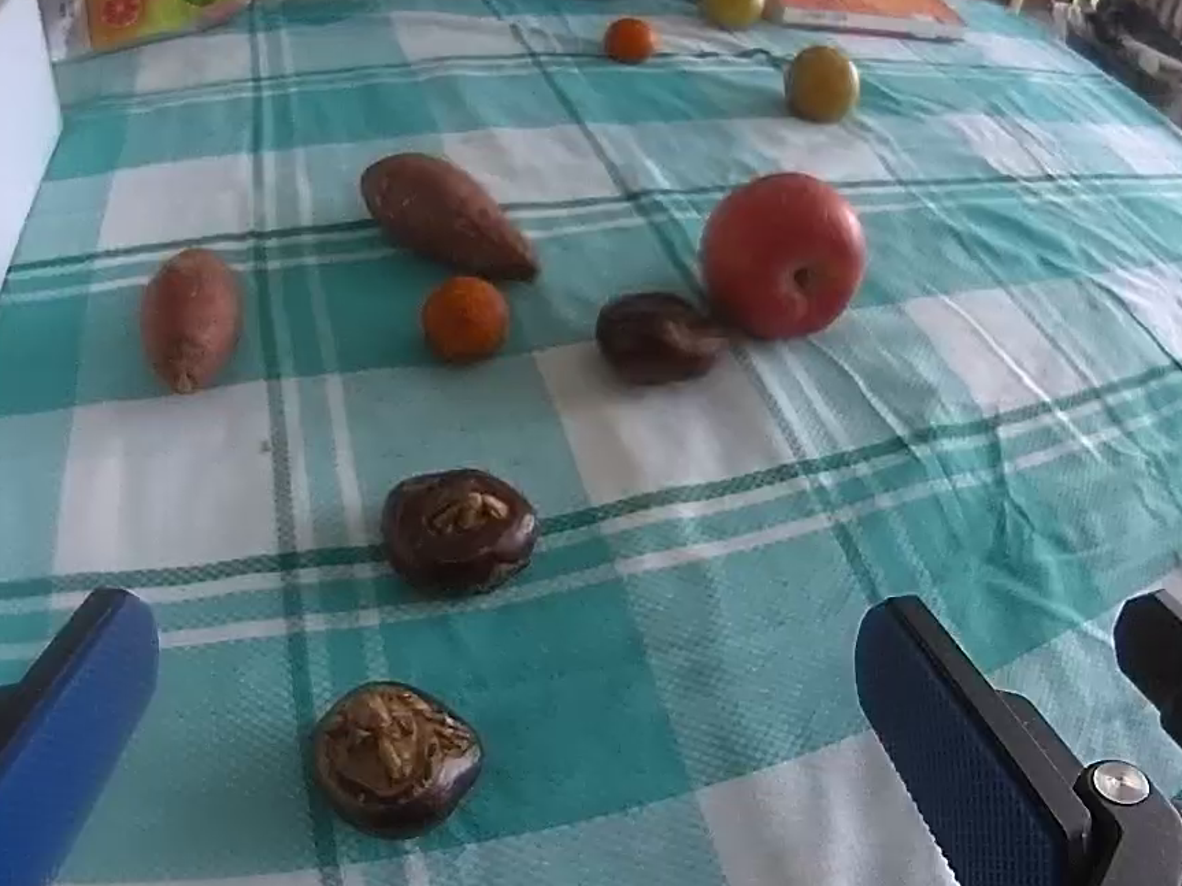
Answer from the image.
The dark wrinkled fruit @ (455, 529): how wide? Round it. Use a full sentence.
The physical width of the dark wrinkled fruit @ (455, 529) comes out to 0.05 m.

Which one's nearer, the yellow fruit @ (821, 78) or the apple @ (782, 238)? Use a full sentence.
Depth-wise, of the yellow fruit @ (821, 78) and the apple @ (782, 238), the nearer is the apple.

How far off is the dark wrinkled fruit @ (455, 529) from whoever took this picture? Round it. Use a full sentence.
From the lens, the dark wrinkled fruit @ (455, 529) is about 0.24 m away.

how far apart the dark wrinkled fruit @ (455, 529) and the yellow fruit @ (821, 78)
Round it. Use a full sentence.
Measured point to point, the dark wrinkled fruit @ (455, 529) and the yellow fruit @ (821, 78) are 0.38 m apart.

